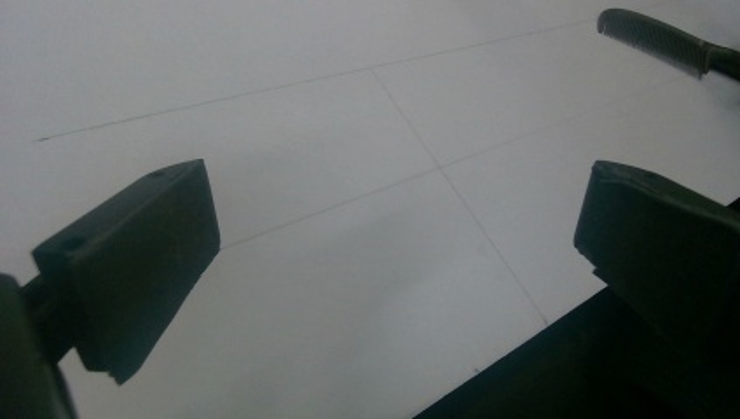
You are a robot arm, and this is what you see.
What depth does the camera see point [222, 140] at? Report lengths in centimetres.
21.4 centimetres.
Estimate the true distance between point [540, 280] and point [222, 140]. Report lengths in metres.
0.196 metres.
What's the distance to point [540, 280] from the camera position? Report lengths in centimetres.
21.3 centimetres.
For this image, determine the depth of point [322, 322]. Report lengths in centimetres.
17.6 centimetres.
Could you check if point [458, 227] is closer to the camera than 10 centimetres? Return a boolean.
False
